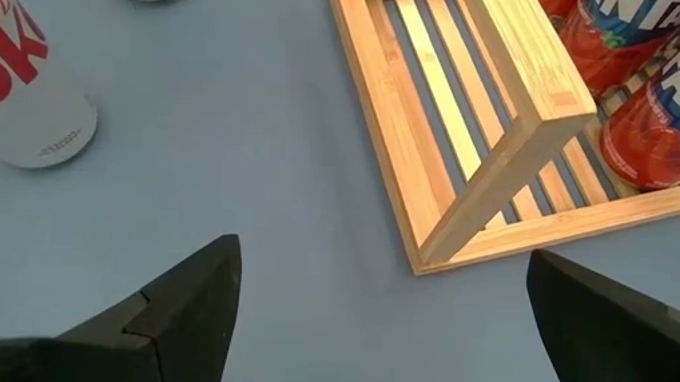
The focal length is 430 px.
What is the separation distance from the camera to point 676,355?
0.064 m

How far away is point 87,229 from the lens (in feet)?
0.860

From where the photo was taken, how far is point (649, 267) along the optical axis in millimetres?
272

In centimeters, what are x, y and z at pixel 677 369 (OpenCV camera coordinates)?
(5.2, 2.8, 6.4)

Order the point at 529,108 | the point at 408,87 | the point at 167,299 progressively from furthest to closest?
the point at 408,87
the point at 529,108
the point at 167,299

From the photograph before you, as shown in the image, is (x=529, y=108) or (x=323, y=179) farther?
(x=323, y=179)

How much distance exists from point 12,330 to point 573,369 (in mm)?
269

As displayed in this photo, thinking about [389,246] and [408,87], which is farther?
[408,87]

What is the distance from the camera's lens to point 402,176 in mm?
258

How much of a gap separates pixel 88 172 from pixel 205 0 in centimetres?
16.9

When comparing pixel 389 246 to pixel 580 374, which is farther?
pixel 389 246

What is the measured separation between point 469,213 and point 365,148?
5.06 inches

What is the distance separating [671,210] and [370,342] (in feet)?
0.703

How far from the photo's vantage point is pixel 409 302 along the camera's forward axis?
252 mm

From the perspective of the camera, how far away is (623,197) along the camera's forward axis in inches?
11.30

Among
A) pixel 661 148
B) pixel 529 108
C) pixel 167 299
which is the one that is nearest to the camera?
pixel 167 299

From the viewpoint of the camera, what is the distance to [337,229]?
0.888 feet

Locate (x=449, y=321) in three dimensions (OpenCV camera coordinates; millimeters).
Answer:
(64, 76, 249)

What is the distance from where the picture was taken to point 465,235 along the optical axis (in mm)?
207

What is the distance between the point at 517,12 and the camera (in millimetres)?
133

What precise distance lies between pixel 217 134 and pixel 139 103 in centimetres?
6.1

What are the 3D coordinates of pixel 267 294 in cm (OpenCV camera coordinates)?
(-4.1, 6.0, 25.0)

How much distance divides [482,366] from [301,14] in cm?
29.1
